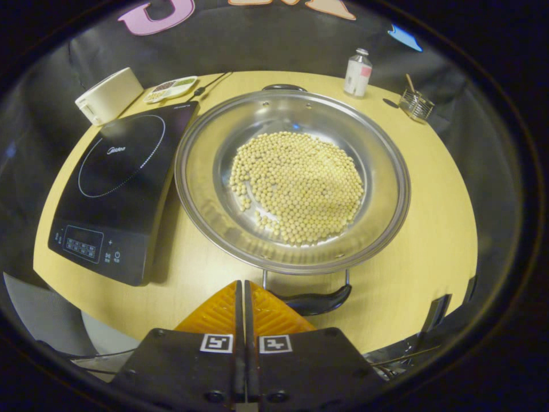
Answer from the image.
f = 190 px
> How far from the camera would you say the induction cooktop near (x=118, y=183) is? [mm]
~175 mm
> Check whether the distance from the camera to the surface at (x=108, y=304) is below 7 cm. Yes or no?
No
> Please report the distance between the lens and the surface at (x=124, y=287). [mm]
~167 mm
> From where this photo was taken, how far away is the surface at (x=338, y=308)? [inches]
~7.1 in
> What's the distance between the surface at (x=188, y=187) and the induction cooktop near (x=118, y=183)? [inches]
~4.6 in
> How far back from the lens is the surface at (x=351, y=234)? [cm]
~20.6 cm
